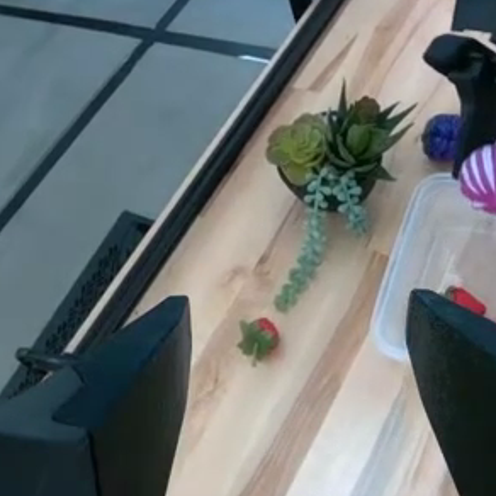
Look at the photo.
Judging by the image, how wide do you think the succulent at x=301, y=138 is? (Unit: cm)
Roughly 6.1 centimetres.
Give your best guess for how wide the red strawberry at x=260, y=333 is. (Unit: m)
About 0.037 metres, judging by the image.
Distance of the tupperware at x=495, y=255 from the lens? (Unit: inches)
The depth is 18.9 inches.
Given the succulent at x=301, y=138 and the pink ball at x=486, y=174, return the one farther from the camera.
The succulent is more distant.
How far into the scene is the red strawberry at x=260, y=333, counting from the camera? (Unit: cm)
The depth is 47.7 centimetres.
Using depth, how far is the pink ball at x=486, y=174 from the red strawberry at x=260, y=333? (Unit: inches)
8.8 inches
